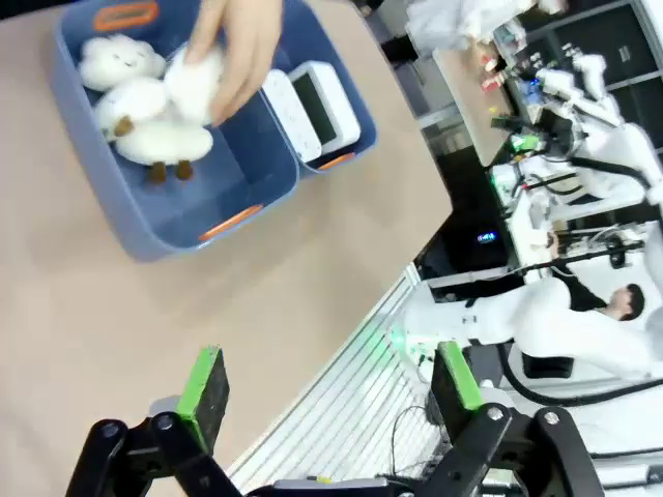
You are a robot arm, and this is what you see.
Q1. Which one is more in the foreground, the point at (333, 328) or the point at (622, 91)?
A1. the point at (333, 328)

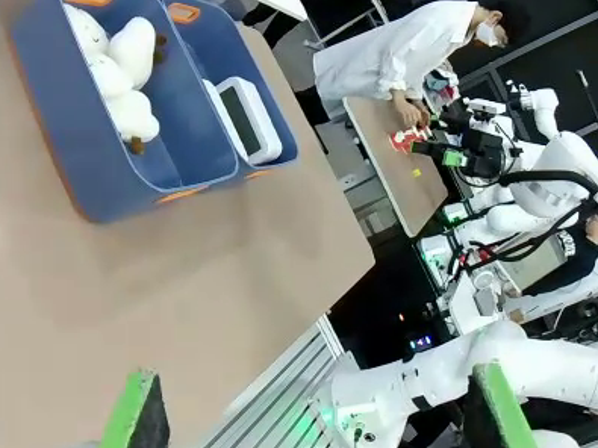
Q2. Which one is more in the foreground, the basket at (215, 44) or the point at (14, 29)?
A2. the point at (14, 29)

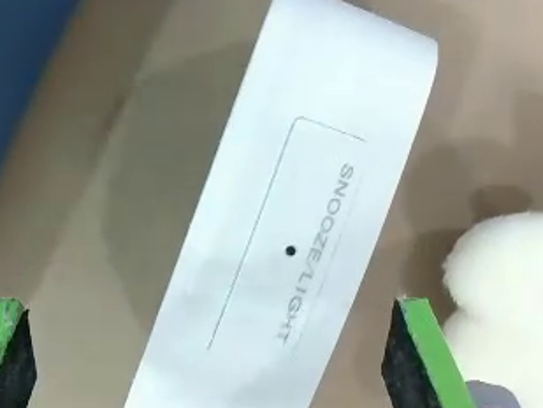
Q3. Which one is more in the foreground, the point at (438, 30) or the point at (415, 44)?
A3. the point at (415, 44)

